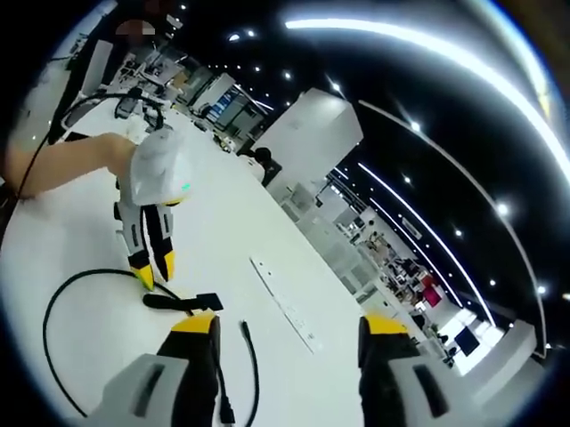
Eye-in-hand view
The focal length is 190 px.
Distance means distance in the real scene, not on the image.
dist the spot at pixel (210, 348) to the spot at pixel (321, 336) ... 44 cm
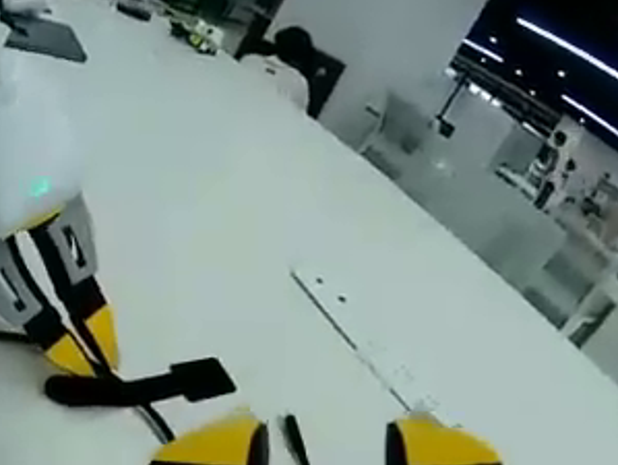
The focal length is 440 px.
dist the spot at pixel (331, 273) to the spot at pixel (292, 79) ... 197 cm
